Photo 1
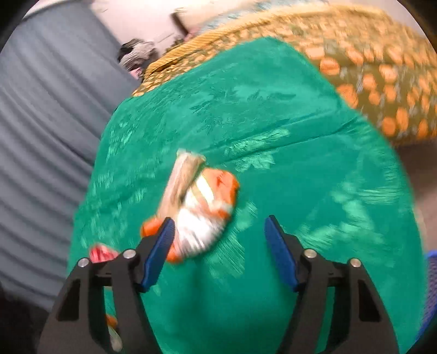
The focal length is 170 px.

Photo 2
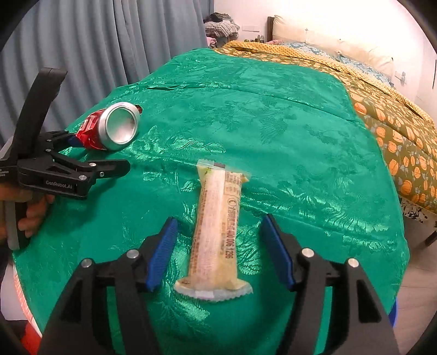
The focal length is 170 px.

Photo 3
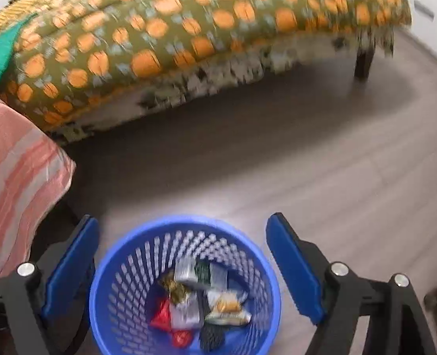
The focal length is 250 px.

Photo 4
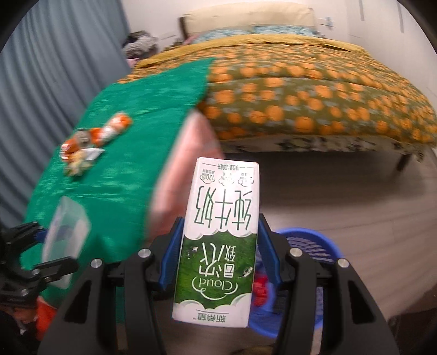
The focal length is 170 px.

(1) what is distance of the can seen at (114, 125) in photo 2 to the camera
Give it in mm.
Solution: Maybe 170 millimetres.
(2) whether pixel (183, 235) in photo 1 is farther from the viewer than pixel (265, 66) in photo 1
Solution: no
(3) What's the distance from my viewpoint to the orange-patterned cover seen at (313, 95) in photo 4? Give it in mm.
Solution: 375 millimetres.
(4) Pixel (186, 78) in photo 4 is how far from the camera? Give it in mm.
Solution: I'd say 466 millimetres.
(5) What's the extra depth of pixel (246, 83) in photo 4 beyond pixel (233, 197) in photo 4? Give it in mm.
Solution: Pixel (246, 83) in photo 4 is farther by 314 millimetres.
